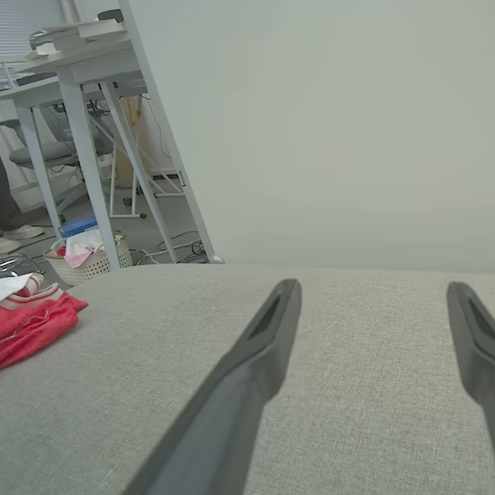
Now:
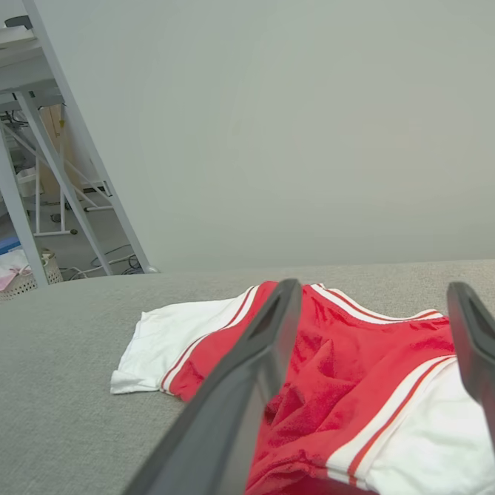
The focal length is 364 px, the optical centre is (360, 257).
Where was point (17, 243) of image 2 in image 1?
[93, 223]
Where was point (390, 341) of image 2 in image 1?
hidden
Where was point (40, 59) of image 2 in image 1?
[127, 52]
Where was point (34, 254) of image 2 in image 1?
[109, 236]
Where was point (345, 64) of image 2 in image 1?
[428, 61]
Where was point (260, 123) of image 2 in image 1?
[334, 120]
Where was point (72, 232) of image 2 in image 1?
[141, 216]
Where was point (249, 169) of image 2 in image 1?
[318, 167]
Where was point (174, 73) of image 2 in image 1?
[253, 68]
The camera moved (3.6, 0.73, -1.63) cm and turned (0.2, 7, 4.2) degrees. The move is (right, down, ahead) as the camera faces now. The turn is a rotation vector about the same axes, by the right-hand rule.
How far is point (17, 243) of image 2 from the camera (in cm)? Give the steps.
In image 1: (93, 223)
Lens distortion: too large to triangulate
Depth: about 145.0 cm
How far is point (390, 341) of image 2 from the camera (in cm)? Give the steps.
In image 1: hidden, so can't triangulate
Depth: about 28.8 cm
